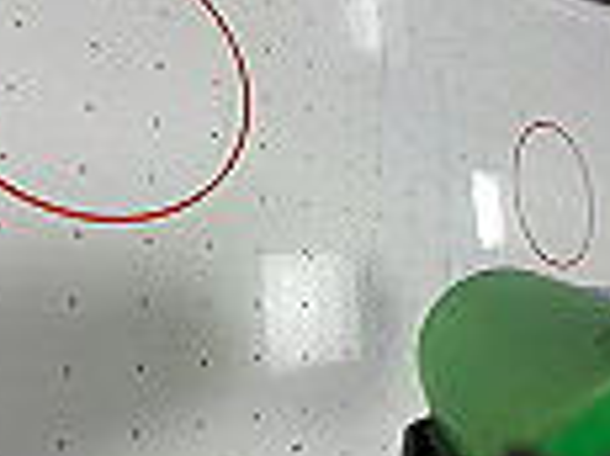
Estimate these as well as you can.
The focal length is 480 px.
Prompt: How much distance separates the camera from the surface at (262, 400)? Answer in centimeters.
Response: 23.0 cm or so.

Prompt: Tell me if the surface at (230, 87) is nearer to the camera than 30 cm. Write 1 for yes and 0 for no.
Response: 1

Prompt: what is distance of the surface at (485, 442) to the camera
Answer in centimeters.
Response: 9.6 cm.

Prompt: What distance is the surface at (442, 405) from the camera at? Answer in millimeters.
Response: Depth: 115 mm.

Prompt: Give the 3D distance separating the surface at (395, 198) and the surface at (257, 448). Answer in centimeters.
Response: The distance is about 15.8 cm.

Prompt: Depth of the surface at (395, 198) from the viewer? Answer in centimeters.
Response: Roughly 29.4 cm from the viewpoint.

